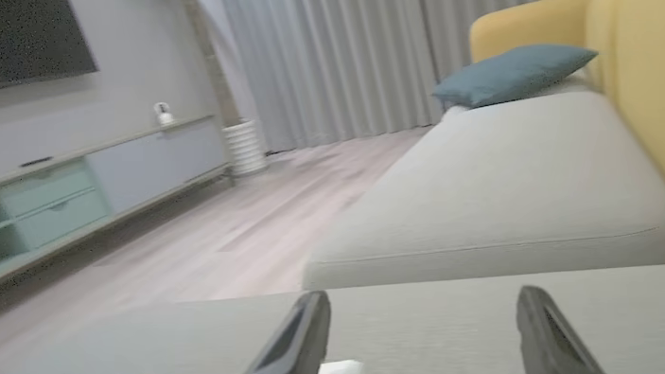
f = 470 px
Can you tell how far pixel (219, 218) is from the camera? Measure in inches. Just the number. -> 104.3
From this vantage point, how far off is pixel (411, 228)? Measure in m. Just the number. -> 0.672
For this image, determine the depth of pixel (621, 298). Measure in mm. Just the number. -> 314
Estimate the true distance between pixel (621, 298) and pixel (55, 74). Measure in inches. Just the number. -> 119.9
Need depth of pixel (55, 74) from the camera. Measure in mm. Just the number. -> 2799
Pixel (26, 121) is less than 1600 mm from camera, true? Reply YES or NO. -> NO
